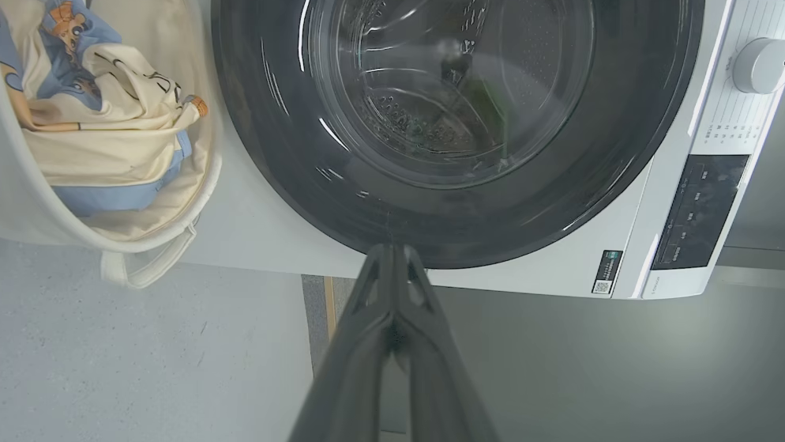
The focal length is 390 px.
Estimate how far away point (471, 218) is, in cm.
47.6
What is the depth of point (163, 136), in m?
0.343
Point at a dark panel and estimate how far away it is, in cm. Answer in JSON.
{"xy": [697, 207], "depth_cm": 46.6}
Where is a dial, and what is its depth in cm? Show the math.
Position in the image: (761, 64)
Edges: (754, 93), (764, 38)
Size in the image = √((764 - 754)² + (93 - 38)²) = 56 px
True size ≈ 5.6 cm
Distance = focal length × true size / size in the image = 390 × 5.6 / 56 = 39.0 cm
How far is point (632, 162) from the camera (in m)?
0.420
